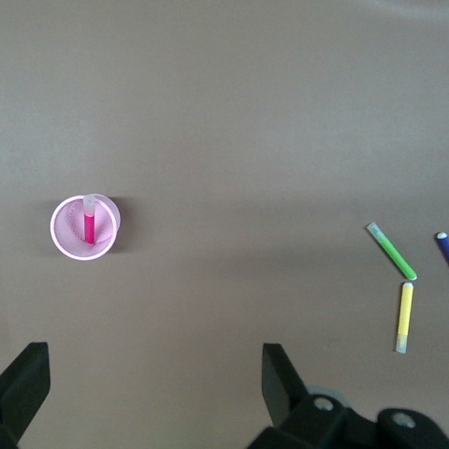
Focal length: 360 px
Robot, how far forward along the tool axis is the pink marker from your fingertips? Use a full sentence.

The axial distance from the jaws to the pink marker is 14.4 inches.

wrist camera vertical offset from the gripper's centerline to the pink marker
Use a full sentence.

Seen from the wrist camera, the pink marker sits off the gripper axis vertically, at 1.4 inches up.

Which way, and how far, should the hand shift sideways to be centered on the pink marker? Use a full sentence.

The lateral shift required before the jaws line up with the pink marker is 4.7 inches to the left.

